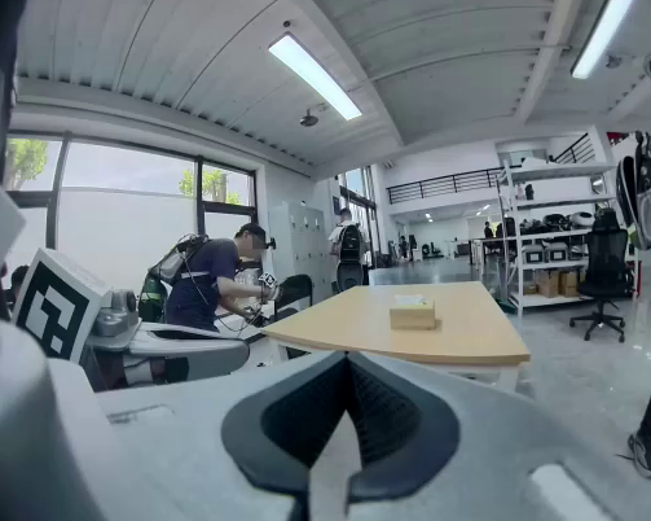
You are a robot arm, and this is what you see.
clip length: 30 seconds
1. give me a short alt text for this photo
a gripper's view of a bright workshop with a wooden-topped table and people wearing backpacks.
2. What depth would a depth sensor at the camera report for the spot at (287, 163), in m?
3.04 metres.
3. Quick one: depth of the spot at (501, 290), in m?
2.19 metres.
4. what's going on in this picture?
a person in a dark shirt with a backpack is handling some wired equipment beside a table in a big white room, seen from behind a gripper's dark jaws.
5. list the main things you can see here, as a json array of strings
["gripper", "table", "tissue box", "person with a backpack", "office chair", "shelving unit", "lockers", "windows", "ceiling lights", "black and white marker"]
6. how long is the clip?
30 seconds
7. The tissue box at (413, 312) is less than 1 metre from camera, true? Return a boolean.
True
